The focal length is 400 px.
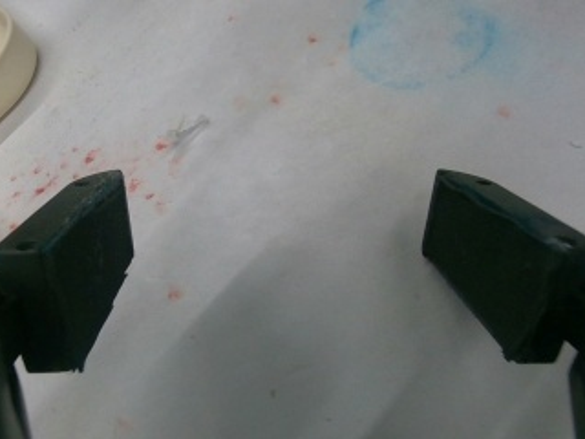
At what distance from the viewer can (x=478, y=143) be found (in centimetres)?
11.4

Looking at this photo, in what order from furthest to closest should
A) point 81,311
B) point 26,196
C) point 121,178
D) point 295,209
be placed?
point 26,196, point 295,209, point 121,178, point 81,311

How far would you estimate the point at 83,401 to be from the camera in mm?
108

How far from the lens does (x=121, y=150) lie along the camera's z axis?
0.146 metres

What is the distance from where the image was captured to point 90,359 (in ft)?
0.369

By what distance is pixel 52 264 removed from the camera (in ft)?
0.212

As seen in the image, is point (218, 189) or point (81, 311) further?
point (218, 189)

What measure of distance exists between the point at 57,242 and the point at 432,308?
8.4 centimetres

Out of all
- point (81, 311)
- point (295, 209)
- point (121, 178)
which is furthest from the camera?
point (295, 209)

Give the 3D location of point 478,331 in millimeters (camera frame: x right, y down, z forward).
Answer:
(42, 26, 95)

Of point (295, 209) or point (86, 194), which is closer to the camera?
point (86, 194)

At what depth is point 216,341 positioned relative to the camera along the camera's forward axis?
107 millimetres

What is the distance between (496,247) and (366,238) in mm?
37

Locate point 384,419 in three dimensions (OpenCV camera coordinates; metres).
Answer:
(0.021, 0.045, 0.091)

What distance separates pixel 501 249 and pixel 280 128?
79mm

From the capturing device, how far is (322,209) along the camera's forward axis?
4.58 inches

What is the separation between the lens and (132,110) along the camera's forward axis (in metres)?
0.154

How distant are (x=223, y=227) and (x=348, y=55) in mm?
74

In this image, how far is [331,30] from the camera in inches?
5.73

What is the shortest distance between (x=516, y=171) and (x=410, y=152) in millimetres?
27

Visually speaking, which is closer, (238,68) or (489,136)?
(489,136)

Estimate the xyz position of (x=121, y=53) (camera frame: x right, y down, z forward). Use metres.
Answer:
(-0.077, -0.075, 0.171)

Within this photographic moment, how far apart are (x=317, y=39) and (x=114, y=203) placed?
9.7cm
